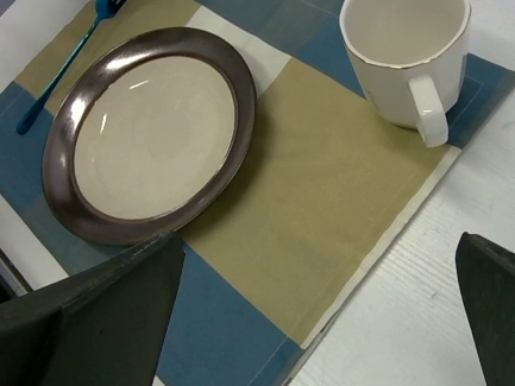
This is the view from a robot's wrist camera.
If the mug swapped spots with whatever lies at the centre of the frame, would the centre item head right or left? Right
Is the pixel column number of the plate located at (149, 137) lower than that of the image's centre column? Yes
